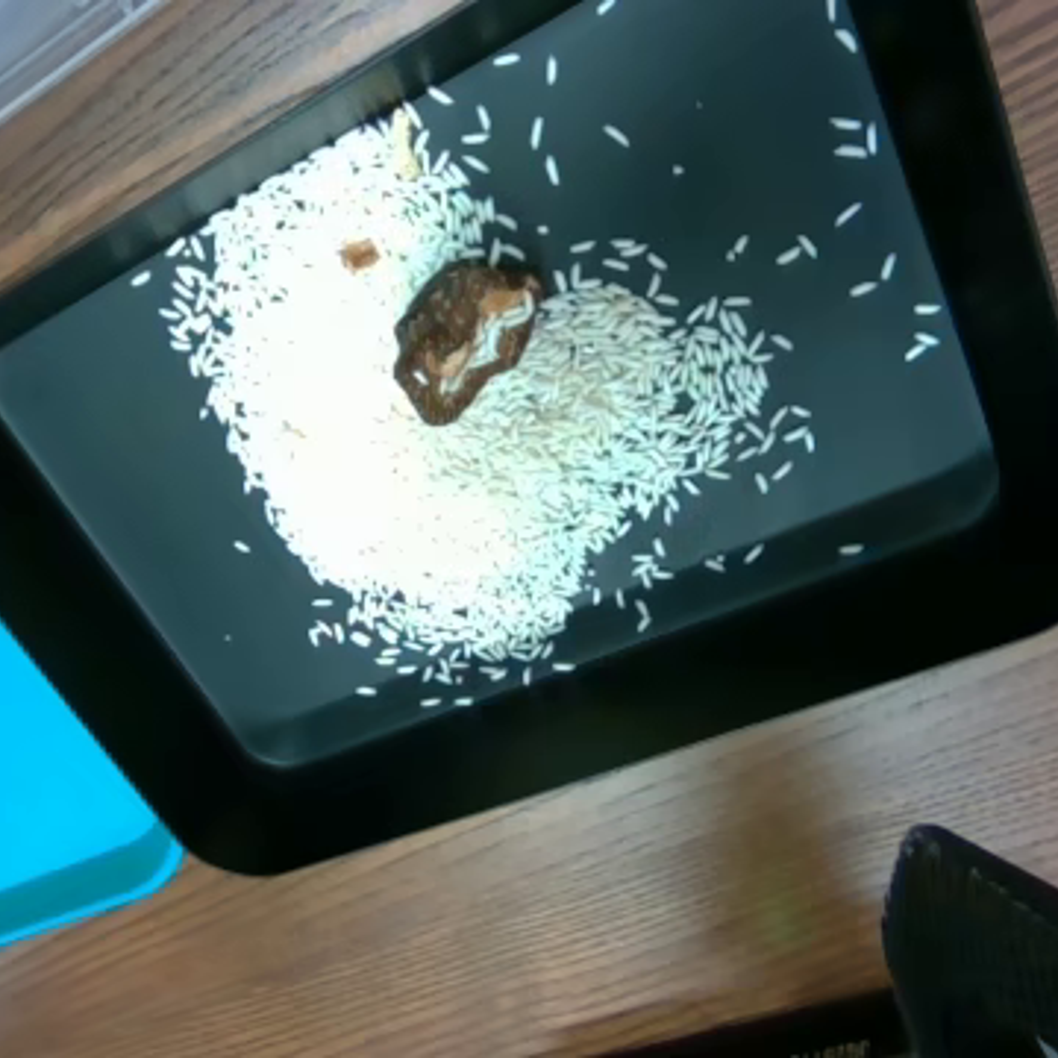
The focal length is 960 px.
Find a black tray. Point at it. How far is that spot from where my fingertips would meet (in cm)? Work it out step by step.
Where the fingertips would meet: at (424, 875), depth: about 9.5 cm
Black tray: at (289, 774), depth: about 32.6 cm
Forward = object depth - fingertip depth = 32.6 - 9.5 = 23.1 cm
Right of the fingertips: about -4.7 cm
Down from the fingertips: about 5.0 cm
Distance = sqrt(forward^2 + right^2 + down^2) = sqrt(23.1^2 + (-4.7)^2 + 5.0^2) = 24.1 cm
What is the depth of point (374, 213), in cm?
24.1
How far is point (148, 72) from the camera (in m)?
0.237
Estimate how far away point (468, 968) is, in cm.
36.9
